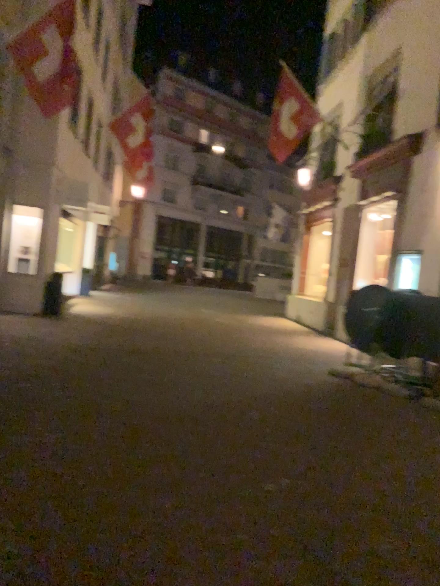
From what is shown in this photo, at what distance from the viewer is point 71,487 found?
3.17m

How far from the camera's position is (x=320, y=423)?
455 cm

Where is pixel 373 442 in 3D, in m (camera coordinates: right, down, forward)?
(1.32, 1.33, 4.22)

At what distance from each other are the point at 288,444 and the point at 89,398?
6.85 feet

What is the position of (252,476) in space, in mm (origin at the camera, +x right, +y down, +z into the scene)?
(231, 1329, 3451)

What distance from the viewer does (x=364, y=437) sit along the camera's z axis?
430 centimetres

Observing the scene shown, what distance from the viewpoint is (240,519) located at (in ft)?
9.51

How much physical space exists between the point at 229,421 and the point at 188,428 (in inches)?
16.5

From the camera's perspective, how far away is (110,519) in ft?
9.25

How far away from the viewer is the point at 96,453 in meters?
3.70

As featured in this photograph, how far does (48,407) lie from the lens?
463 cm

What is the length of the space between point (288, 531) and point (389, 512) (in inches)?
28.0

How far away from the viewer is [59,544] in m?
2.56

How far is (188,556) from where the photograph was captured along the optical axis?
253 centimetres

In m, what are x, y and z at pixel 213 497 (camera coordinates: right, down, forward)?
(-0.04, 1.34, 3.14)
